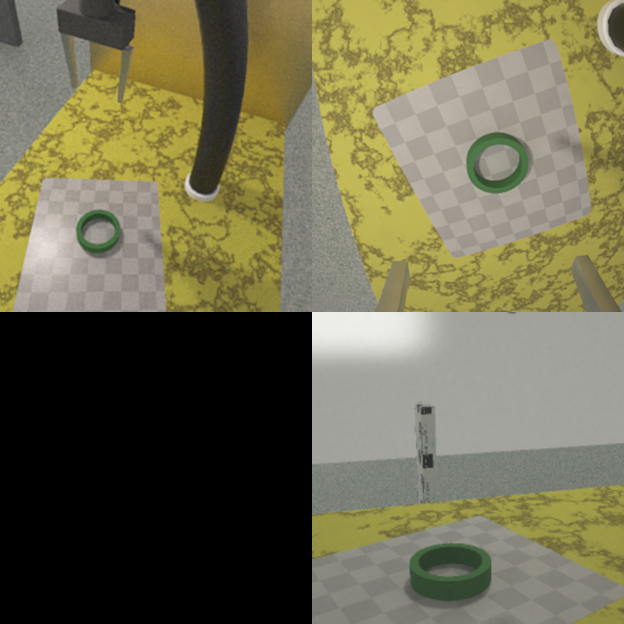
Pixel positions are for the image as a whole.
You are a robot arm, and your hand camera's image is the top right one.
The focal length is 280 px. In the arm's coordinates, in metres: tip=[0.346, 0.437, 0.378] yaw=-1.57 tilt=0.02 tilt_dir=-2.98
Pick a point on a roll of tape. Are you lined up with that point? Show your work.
Roll of tape: pixel (503, 182)
Going straight down, the gripper lands at: (467, 98)
Error right in the image ≈ 0.062 m
Error up in the image ≈ -0.136 m
Image right, in the arm's axes = (cos(yaw), sin(yaw)) = (cos(-1.57), sin(-1.57)) = (0.001, -1.000)
Image up, in the arm's axes = (-sin(yaw), cos(yaw)) = (1.000, 0.001)
Move = error right * image right + error up * image up = 0.062 * (0.001, -1.000) + (-0.136) * (1.000, 0.001) = (-0.136, -0.062) m
Target = tip + move = (0.346, 0.437) + (-0.136, -0.062) = (0.210, 0.375) m
Distance to move = sqrt((-0.136)^2 + (-0.062)^2) = 0.149 m
Lined up (within 0.02 m)? 0.149 >= 0.02, so no
